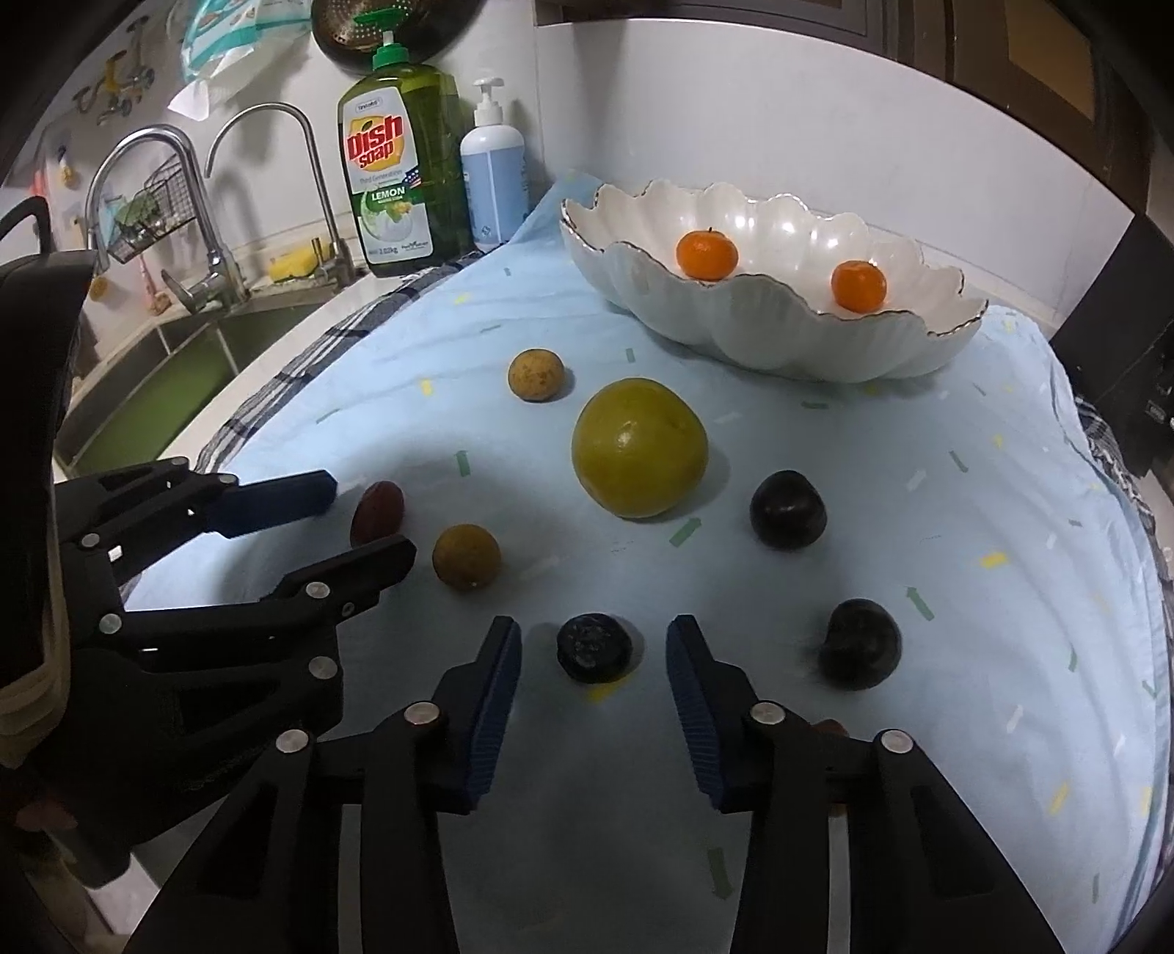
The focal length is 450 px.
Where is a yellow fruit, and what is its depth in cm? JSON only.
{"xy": [637, 445], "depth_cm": 14.0}
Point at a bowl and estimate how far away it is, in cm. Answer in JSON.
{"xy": [776, 319], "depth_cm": 16.4}
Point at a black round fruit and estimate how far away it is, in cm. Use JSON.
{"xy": [862, 647], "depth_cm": 11.0}
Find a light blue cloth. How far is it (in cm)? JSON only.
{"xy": [972, 508], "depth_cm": 16.0}
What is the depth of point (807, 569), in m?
0.147
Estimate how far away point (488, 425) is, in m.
0.203
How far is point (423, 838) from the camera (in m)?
0.048
